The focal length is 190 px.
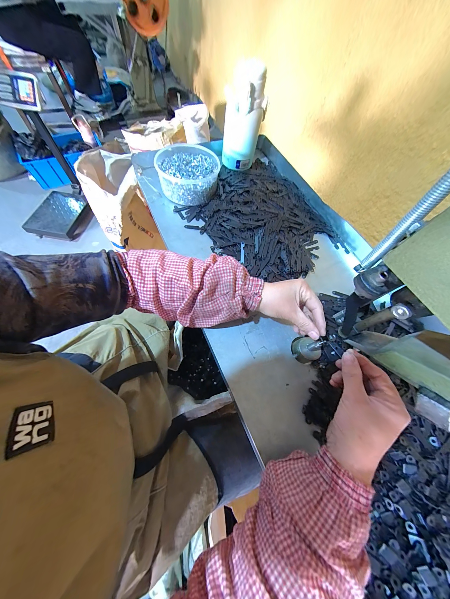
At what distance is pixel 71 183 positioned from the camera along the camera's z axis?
1.474m

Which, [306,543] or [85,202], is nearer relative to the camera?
[306,543]

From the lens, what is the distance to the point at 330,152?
1151mm

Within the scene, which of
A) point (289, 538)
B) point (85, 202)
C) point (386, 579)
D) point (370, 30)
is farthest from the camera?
point (85, 202)

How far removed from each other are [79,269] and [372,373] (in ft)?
1.302

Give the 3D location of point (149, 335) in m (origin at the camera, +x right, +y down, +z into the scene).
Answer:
(-0.223, 0.107, 0.562)

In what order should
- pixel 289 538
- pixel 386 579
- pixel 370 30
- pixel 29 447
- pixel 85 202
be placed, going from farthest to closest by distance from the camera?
pixel 85 202
pixel 370 30
pixel 386 579
pixel 289 538
pixel 29 447

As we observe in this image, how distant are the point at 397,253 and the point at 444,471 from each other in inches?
13.75

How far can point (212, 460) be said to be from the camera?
422 mm

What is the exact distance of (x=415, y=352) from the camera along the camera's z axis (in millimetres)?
162

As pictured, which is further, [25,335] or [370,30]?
[370,30]

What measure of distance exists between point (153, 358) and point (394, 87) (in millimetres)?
1450

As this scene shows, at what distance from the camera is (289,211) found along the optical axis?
1.570ft

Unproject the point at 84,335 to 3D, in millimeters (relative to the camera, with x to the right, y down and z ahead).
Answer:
(-370, 96, 505)

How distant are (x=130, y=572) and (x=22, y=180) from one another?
233.5cm

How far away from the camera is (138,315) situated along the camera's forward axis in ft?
1.934

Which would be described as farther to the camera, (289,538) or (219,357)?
(219,357)

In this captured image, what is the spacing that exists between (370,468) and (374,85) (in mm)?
1472

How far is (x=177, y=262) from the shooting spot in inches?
12.12

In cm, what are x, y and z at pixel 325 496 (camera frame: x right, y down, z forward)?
(10.4, 20.4, 19.8)

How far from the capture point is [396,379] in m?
0.310

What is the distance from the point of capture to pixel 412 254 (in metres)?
0.125

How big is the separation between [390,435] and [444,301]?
17.4cm
